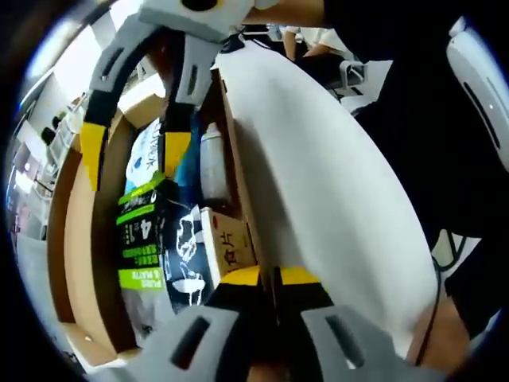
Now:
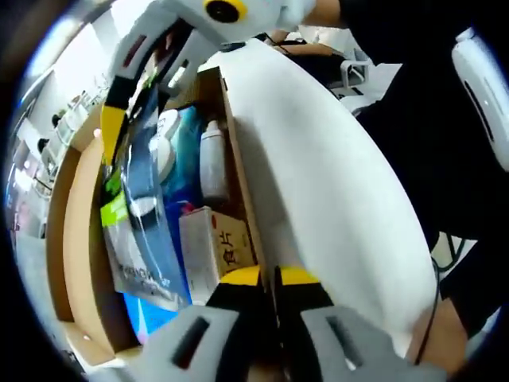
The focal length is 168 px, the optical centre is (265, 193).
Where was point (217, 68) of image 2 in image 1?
[217, 69]
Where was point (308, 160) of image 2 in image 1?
[308, 161]
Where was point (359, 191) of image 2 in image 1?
[359, 191]
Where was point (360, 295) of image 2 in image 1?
[360, 295]
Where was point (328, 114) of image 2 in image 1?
[327, 115]
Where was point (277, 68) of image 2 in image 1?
[276, 69]
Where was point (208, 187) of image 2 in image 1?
[209, 188]
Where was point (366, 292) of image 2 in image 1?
[366, 291]
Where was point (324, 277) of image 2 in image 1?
[324, 276]
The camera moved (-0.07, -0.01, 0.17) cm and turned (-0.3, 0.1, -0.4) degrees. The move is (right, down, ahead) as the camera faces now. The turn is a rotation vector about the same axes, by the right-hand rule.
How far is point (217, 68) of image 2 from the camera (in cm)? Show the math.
Same point in image 1: (217, 69)
Lens distortion: too large to triangulate
Depth by eye ≈ 16.0 cm
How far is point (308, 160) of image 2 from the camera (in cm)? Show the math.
Same point in image 1: (308, 161)
Lens distortion: small
Corrected for the turn = (308, 161) rotated by (0.3, -0.1, 0.4) degrees = (308, 160)
Shift in x = 308 − 308 = 0 px, too small to triangulate
Depth by eye ≈ 20.0 cm
